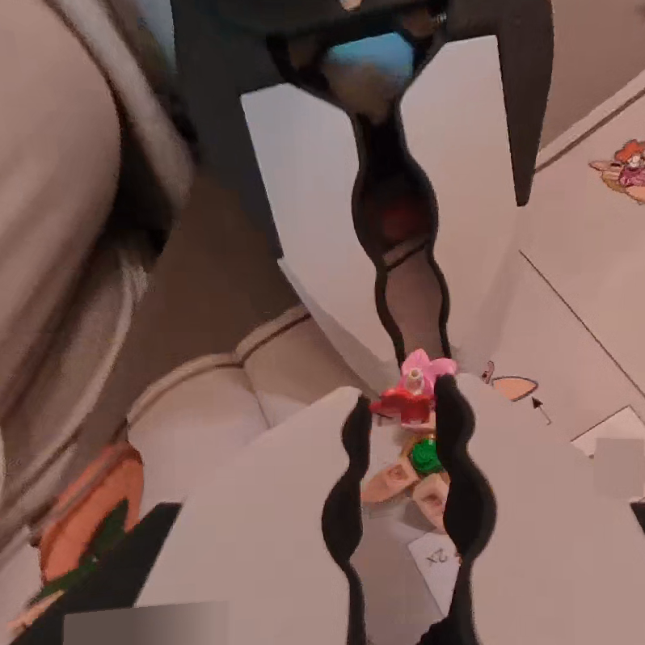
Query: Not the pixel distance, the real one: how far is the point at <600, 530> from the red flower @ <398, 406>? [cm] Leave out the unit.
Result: 5.6
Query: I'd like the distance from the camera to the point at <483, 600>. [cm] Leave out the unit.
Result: 7.1
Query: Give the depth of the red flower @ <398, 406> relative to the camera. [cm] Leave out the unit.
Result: 13.1
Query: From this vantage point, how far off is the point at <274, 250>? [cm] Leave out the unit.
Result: 18.5
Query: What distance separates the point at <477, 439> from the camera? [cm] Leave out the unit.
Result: 10.3
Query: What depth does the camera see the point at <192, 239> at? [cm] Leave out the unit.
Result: 29.0
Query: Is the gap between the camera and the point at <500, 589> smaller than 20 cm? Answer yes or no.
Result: Yes.
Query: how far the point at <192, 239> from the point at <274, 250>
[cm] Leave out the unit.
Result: 11.3
